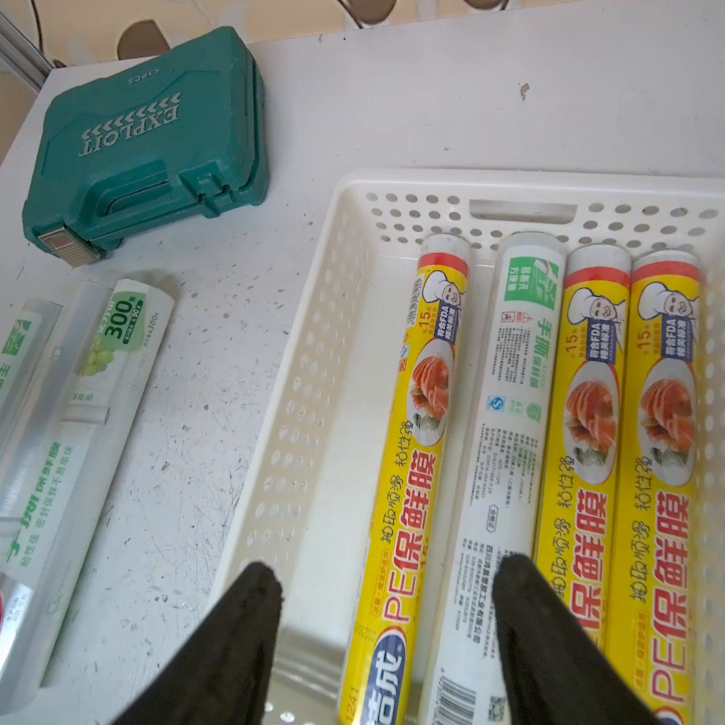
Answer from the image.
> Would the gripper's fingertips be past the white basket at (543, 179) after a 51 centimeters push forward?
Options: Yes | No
Yes
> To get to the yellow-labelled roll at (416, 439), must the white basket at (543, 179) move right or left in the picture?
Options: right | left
left
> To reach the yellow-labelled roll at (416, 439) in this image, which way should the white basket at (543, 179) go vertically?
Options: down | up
down
